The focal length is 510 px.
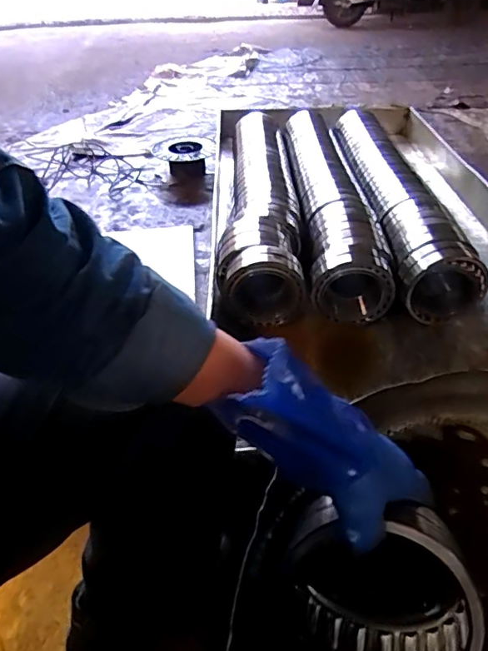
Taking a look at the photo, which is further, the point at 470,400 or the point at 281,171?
the point at 281,171

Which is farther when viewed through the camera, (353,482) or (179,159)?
(179,159)

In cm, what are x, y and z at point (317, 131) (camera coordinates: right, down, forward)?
(20.1, -53.0, 134.3)

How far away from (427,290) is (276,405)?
722 millimetres

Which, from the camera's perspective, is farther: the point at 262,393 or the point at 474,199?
the point at 474,199

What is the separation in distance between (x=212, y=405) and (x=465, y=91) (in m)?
2.205

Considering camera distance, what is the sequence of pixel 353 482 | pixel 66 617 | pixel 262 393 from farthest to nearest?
pixel 66 617 → pixel 353 482 → pixel 262 393

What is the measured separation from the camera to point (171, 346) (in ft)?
1.173

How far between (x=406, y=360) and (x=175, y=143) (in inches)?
46.54

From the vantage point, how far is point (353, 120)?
1368 mm

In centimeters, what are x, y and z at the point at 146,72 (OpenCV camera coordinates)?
(-51.2, -132.3, 256.1)

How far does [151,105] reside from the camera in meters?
2.220

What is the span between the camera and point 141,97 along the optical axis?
2.275m

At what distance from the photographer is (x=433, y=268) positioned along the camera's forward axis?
88.4 centimetres

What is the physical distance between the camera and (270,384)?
1.088 feet

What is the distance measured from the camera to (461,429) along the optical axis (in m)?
0.579

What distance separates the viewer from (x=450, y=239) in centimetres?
89.3

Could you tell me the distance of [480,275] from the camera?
2.825ft

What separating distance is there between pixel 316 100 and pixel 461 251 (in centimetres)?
163.6

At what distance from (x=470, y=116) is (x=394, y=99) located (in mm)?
376

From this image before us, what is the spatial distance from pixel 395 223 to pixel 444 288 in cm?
15.5

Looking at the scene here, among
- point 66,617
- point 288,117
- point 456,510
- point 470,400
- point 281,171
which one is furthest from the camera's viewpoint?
point 288,117

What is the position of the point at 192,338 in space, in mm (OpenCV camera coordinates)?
(-36, 8, 363)
